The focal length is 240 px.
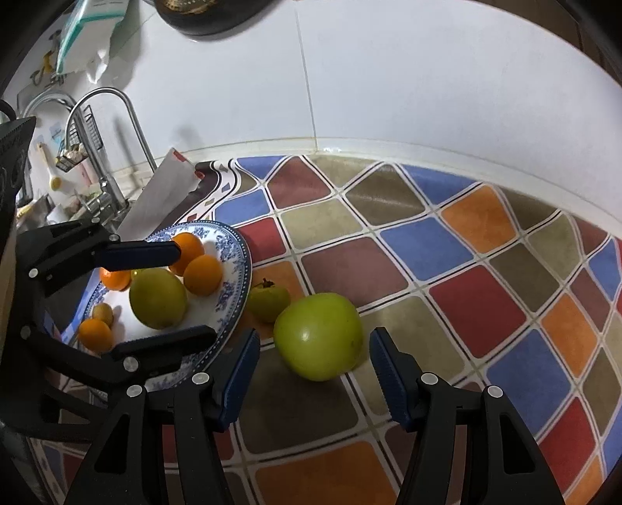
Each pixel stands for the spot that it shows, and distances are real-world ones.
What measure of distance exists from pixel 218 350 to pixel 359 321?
92mm

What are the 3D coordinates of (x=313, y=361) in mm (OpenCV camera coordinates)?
(0, 46, 112)

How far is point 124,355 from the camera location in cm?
7.3

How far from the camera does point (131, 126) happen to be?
1.150 ft

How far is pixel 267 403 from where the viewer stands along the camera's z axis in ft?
0.421

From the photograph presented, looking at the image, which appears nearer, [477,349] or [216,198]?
[477,349]

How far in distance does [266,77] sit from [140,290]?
27.2 centimetres

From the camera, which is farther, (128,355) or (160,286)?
(160,286)

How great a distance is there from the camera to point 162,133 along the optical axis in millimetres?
342

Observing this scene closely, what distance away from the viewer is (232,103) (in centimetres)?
26.4

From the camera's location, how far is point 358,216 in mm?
243

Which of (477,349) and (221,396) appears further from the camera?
(477,349)

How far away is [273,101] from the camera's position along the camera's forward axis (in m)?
0.246

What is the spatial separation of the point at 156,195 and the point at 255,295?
0.862 ft

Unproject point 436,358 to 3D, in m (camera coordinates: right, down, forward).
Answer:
(0.079, 0.059, 0.133)

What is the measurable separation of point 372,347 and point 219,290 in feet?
0.433

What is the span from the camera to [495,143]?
0.580 feet

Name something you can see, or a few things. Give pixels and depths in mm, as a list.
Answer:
- white tiled wall (389, 78): 180 mm
- yellow-green fruit (158, 298): 147 mm
- small green persimmon (268, 301): 156 mm
- blue-and-white plate (237, 272): 192 mm
- big green apple (320, 336): 112 mm
- white paper sheet (161, 194): 295 mm
